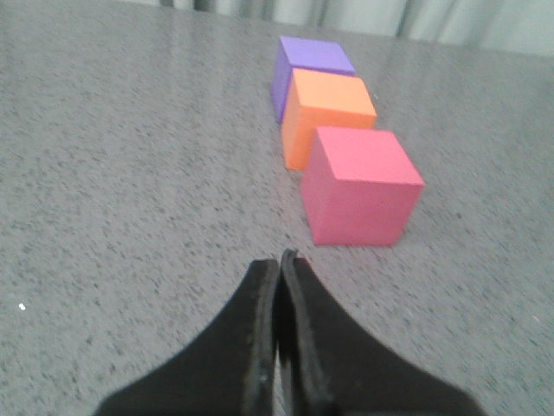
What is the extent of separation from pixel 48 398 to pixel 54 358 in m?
0.019

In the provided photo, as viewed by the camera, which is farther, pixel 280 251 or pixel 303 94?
pixel 303 94

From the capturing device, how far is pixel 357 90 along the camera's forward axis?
1.138 feet

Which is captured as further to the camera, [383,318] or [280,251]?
[280,251]

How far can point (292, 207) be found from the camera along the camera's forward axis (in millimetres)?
316

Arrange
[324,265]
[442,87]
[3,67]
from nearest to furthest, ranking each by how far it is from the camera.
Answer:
1. [324,265]
2. [3,67]
3. [442,87]

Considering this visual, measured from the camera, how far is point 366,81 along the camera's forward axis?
517 millimetres

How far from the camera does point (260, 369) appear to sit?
6.7 centimetres

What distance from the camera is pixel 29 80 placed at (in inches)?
15.27

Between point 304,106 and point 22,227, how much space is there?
201 mm

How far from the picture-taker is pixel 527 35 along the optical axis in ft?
2.341

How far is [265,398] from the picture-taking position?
66 mm

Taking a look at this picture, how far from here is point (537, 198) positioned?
15.08 inches

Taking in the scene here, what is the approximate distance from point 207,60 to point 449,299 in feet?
1.172

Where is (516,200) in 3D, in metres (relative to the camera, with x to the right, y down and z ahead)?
(0.209, 0.010, 0.376)

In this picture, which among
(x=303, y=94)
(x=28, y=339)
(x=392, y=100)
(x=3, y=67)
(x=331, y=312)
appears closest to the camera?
(x=331, y=312)

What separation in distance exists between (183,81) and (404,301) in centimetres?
30.5

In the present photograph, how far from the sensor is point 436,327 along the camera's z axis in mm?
257

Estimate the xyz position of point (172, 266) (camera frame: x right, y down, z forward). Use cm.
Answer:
(-6.4, 4.7, 25.7)

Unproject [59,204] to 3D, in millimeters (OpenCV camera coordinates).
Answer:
(-143, 10, 280)

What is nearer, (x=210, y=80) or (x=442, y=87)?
(x=210, y=80)

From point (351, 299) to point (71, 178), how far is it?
208 millimetres

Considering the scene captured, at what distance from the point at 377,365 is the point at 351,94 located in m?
0.295
